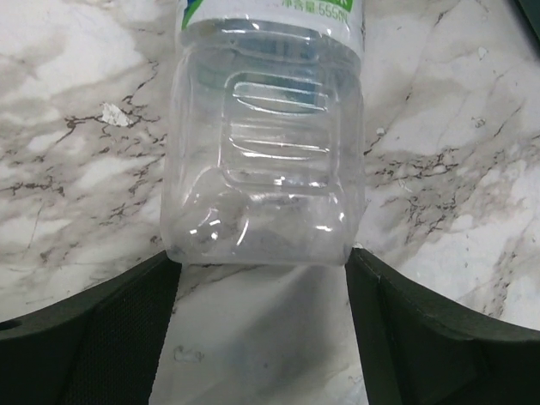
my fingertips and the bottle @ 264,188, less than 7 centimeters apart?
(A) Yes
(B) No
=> A
